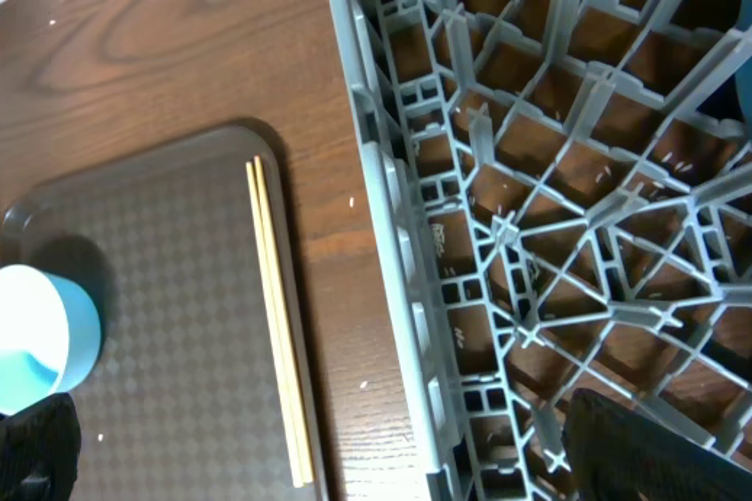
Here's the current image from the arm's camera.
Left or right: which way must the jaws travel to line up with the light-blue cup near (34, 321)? left
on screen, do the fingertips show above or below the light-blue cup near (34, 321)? below
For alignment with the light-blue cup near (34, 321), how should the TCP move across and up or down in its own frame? 267 millimetres left and 157 millimetres down
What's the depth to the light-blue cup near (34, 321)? approx. 426 millimetres
